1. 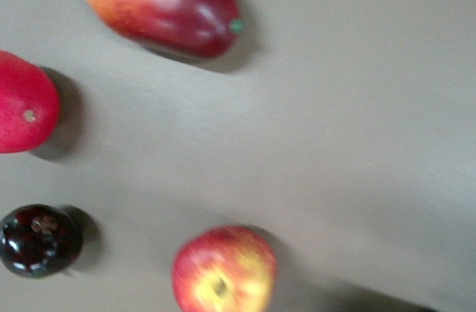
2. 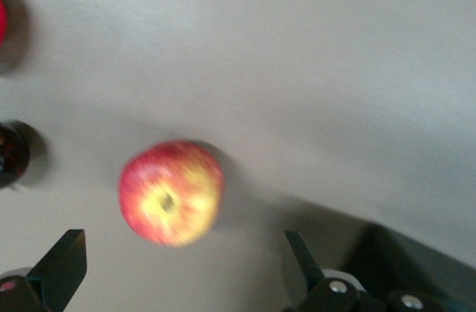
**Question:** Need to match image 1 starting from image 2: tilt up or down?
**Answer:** up

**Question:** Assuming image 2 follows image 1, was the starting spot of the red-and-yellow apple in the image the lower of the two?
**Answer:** yes

